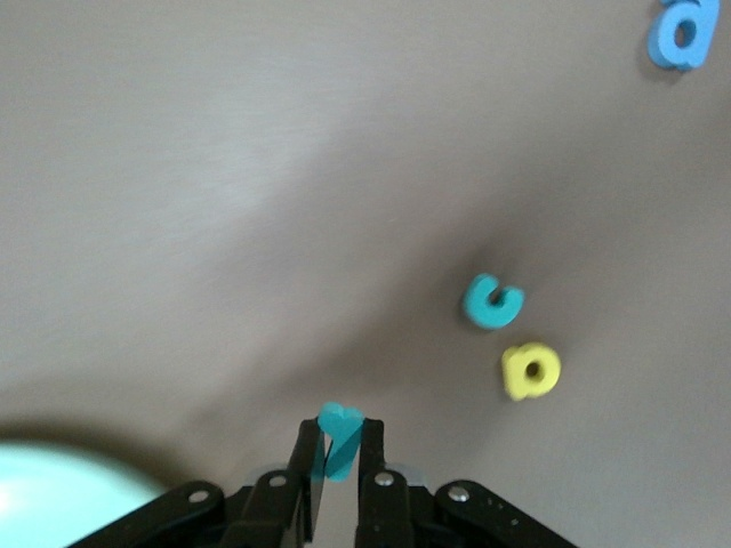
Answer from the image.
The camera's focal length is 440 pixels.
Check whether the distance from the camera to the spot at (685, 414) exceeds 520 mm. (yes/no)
no
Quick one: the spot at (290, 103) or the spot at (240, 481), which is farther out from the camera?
the spot at (240, 481)
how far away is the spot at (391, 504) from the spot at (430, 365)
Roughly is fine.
111 mm
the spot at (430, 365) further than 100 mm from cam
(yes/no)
yes
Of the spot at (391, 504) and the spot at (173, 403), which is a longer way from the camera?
the spot at (173, 403)
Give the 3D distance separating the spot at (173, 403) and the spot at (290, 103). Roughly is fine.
147 mm
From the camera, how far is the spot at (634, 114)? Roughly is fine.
196 mm
